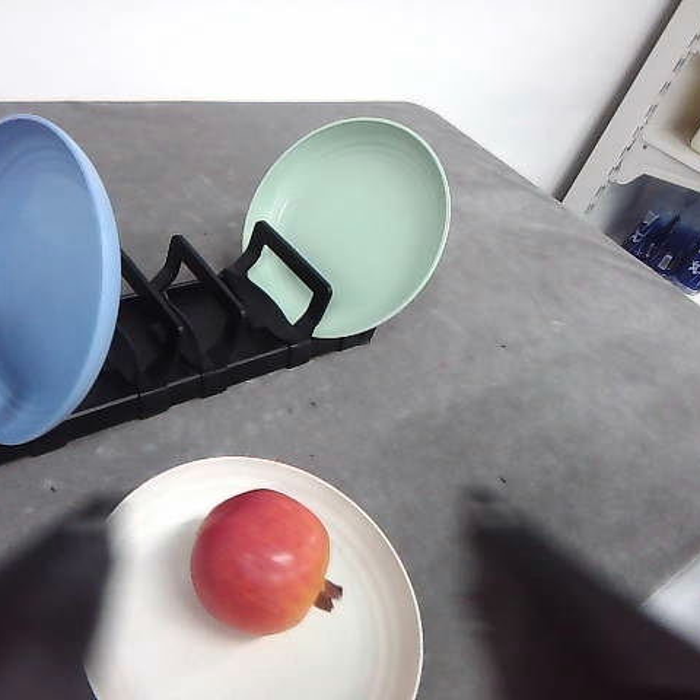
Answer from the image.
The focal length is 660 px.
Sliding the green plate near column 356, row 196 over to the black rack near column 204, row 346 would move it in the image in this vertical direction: down.
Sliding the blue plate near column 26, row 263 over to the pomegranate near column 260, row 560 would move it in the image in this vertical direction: down.
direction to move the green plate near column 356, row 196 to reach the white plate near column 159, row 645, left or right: left
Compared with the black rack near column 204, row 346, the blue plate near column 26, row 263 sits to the left in the photo.
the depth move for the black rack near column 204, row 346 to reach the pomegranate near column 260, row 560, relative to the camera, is closer
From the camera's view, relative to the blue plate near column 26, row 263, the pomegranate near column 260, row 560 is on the right.
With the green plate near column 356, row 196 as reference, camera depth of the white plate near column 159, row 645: closer.
